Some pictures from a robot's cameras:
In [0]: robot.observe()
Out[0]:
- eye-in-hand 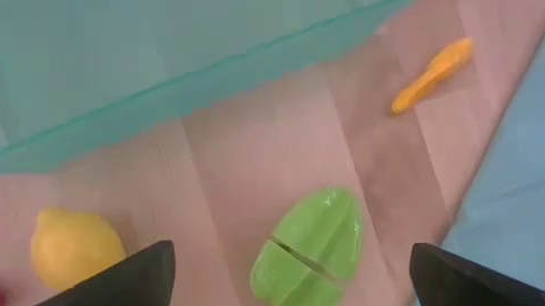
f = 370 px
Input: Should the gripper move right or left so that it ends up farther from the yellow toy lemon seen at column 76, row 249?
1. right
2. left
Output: 1. right
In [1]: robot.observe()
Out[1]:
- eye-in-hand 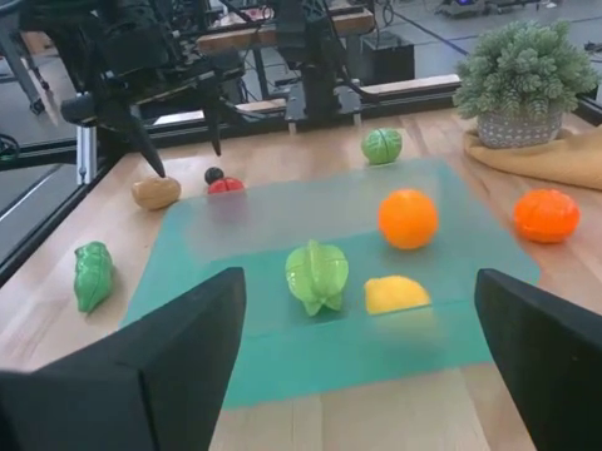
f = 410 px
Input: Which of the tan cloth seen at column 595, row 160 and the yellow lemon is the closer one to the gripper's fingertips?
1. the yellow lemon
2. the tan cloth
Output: 1. the yellow lemon
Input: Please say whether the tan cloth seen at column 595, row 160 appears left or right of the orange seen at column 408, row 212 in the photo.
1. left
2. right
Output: 2. right
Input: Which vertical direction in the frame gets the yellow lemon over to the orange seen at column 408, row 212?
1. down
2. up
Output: 2. up
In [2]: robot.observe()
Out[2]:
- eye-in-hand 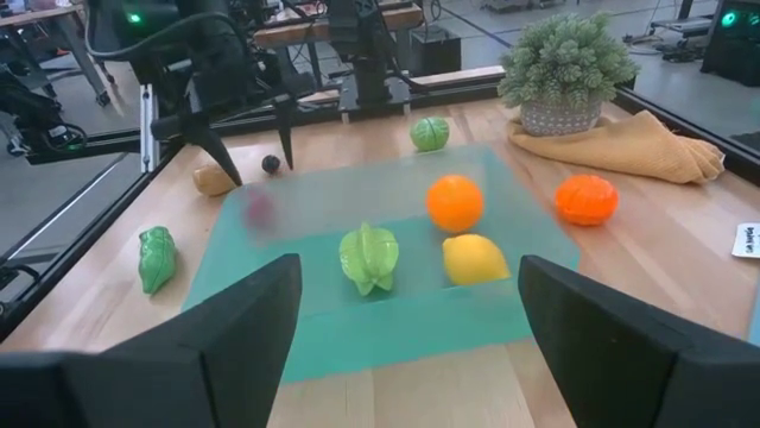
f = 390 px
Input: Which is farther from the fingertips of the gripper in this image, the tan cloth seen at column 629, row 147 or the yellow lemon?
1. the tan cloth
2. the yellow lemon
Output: 1. the tan cloth
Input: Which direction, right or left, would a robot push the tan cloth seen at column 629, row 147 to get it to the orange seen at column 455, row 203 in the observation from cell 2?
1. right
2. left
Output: 2. left
